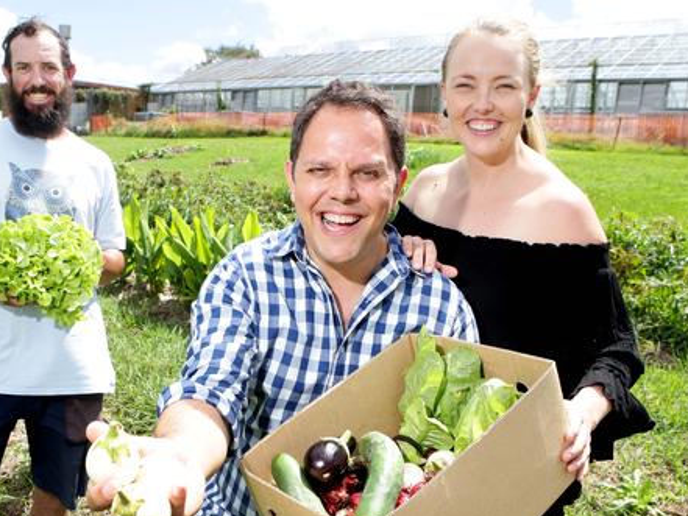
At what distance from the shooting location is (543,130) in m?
2.34

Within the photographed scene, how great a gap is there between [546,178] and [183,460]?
132 centimetres

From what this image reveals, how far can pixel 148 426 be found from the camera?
3731 millimetres

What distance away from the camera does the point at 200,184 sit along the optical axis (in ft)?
28.7

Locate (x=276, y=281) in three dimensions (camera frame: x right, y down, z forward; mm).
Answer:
(-167, 58, 1743)

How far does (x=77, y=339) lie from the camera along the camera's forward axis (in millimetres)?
2524

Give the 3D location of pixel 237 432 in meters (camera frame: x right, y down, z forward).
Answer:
(-0.23, 0.38, 1.53)

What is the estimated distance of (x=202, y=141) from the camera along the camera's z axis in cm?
2514

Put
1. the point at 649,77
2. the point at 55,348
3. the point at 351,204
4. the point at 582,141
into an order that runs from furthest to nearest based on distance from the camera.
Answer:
the point at 649,77 → the point at 582,141 → the point at 55,348 → the point at 351,204

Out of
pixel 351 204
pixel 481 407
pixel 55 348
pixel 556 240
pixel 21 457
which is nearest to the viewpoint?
pixel 481 407

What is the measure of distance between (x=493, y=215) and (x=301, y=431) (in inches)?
38.9

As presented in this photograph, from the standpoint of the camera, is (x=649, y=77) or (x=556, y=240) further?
(x=649, y=77)

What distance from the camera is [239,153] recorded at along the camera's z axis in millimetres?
18287

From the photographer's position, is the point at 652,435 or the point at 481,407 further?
the point at 652,435

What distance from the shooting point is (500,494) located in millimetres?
1250

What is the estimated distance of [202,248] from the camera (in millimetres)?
5035

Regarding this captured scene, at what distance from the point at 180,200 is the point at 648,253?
466 cm

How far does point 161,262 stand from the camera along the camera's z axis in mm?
5557

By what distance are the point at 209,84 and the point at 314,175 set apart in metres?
44.6

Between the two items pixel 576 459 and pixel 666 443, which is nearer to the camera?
pixel 576 459

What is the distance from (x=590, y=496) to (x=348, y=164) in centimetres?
247

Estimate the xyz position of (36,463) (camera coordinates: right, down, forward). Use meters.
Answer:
(-1.19, 0.80, 2.64)

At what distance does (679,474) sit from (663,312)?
5.88ft
